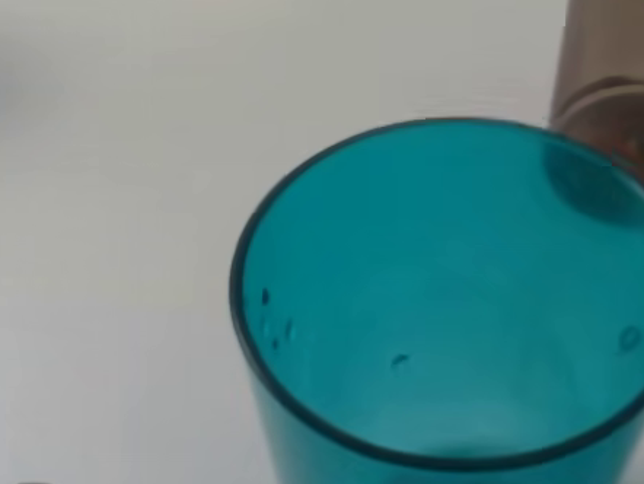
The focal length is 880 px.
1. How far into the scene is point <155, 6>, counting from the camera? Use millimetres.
approximately 373 millimeters
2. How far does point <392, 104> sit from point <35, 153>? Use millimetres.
approximately 126 millimeters
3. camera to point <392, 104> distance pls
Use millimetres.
approximately 329 millimeters
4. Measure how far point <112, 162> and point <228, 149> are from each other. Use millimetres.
approximately 39 millimeters
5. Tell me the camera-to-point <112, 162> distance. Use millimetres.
approximately 310 millimeters
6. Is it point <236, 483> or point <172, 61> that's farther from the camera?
point <172, 61>
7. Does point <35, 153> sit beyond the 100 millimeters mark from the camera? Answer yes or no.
yes
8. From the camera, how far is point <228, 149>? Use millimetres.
approximately 313 millimeters
